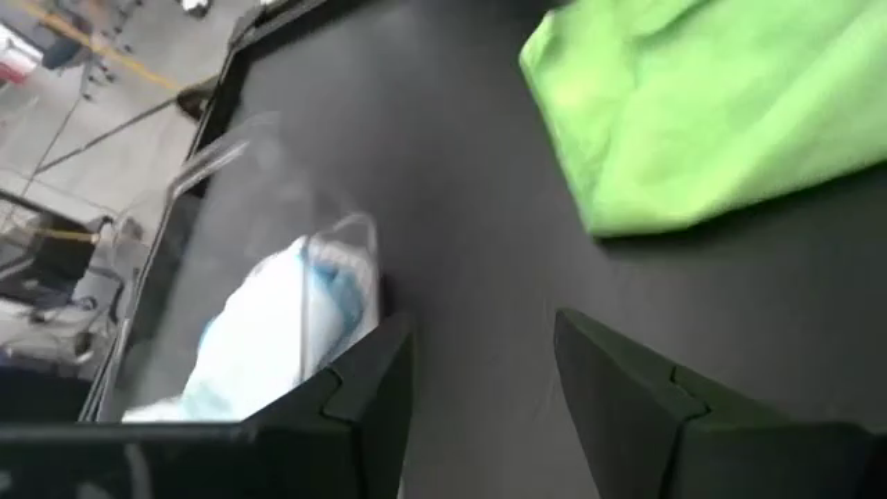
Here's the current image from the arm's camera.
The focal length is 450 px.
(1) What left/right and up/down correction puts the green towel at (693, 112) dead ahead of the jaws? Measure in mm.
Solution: 118 mm right and 45 mm up, then it's aligned.
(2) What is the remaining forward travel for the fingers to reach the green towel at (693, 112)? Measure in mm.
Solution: 147 mm forward.
